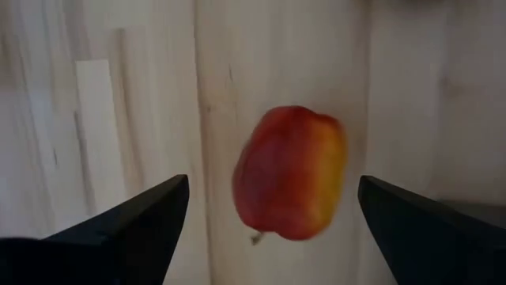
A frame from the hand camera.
Is the red-yellow apple more than 10 cm in width? (Y/N)
N
